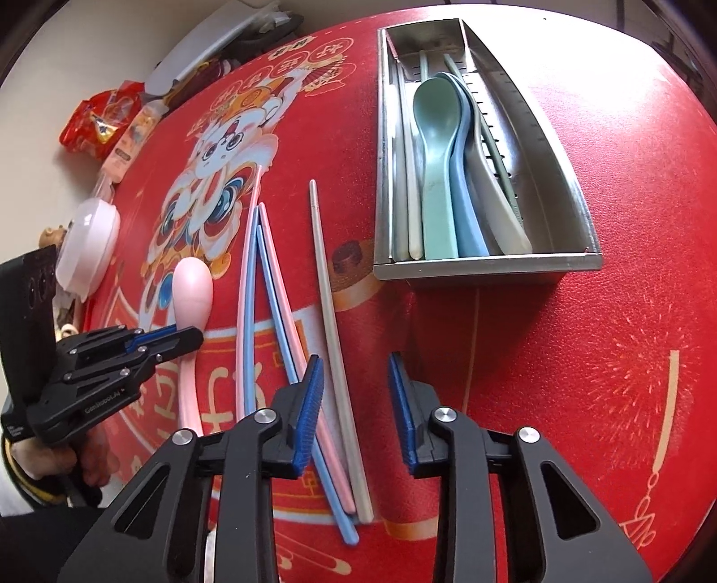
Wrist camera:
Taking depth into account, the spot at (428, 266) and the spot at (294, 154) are 7 inches apart.
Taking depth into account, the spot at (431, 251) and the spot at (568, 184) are 3 inches apart.
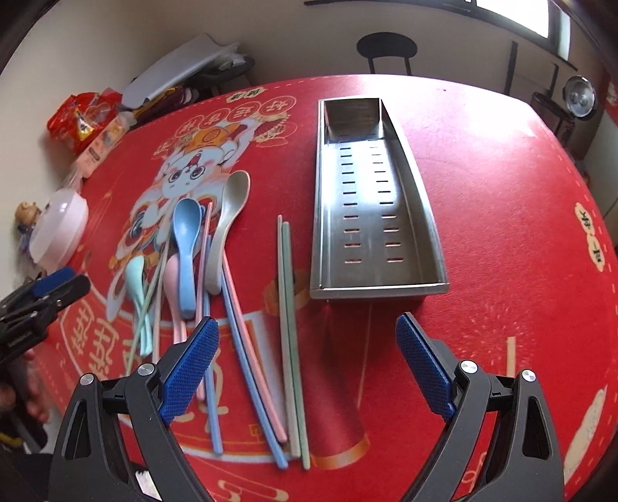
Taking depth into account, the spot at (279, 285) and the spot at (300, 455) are 6 inches apart.
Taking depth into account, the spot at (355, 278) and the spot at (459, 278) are 4 inches apart.
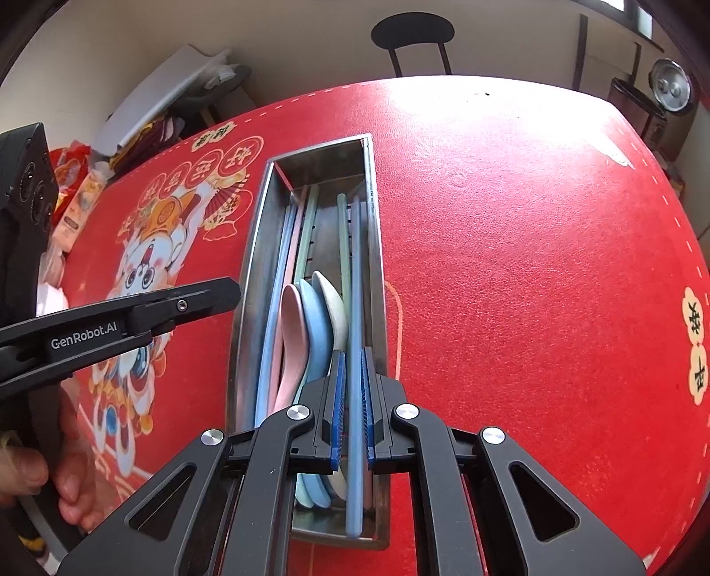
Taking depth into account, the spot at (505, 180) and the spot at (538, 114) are 6 inches apart.
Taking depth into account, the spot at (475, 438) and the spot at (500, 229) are 7 inches apart.
